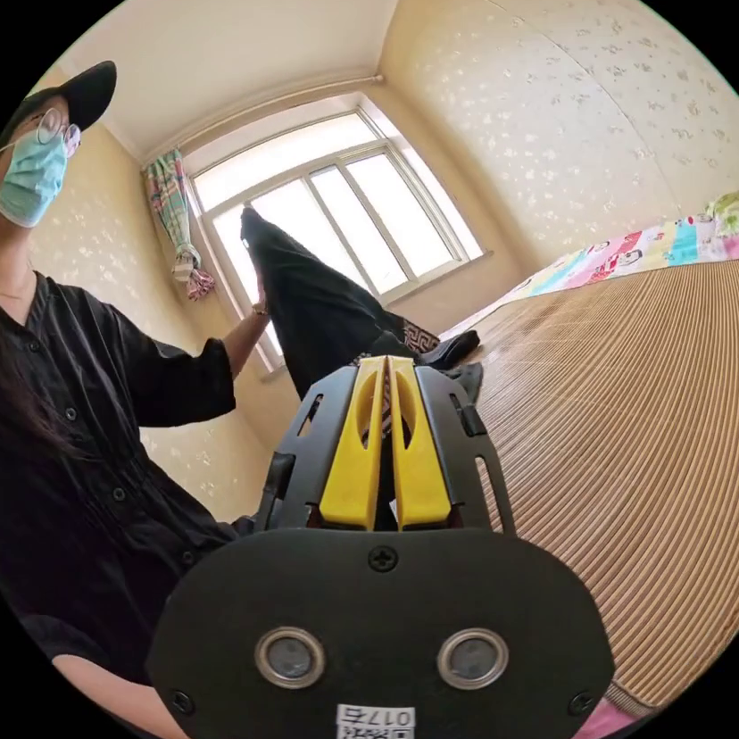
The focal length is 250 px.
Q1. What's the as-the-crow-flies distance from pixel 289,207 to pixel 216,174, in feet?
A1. 2.7

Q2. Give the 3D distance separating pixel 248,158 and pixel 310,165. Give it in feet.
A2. 1.9

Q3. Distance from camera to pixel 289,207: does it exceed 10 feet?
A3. No

